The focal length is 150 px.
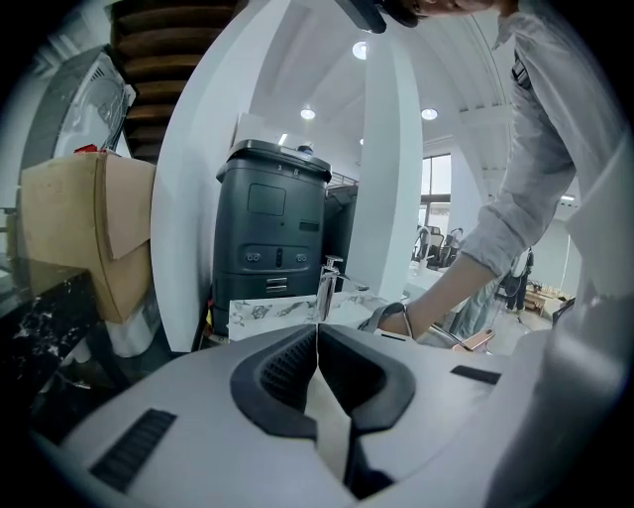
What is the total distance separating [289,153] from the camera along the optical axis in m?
0.567

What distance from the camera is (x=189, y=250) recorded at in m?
0.600

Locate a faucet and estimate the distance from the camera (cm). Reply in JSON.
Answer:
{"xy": [327, 284], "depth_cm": 35.6}

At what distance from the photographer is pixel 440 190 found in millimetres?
3774

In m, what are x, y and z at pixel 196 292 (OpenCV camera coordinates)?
(-0.674, 0.231, 0.692)

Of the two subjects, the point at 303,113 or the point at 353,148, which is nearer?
the point at 303,113

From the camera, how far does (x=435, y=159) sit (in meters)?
3.751

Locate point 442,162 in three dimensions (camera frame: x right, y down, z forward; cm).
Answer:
(403.0, -286.1, 356.7)

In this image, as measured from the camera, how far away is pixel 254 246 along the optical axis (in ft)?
2.047

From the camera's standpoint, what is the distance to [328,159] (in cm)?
417.3

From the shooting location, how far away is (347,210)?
102.9 centimetres

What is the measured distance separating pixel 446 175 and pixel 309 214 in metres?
5.410

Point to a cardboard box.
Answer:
[83, 234]

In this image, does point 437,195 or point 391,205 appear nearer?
point 391,205

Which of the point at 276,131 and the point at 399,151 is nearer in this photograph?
the point at 399,151

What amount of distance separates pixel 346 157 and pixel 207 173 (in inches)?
184.52

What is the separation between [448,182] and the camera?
3508 millimetres

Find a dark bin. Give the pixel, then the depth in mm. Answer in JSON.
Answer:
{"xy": [266, 227], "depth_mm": 637}

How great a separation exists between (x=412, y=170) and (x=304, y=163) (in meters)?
0.506

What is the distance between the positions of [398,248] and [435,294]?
426 mm
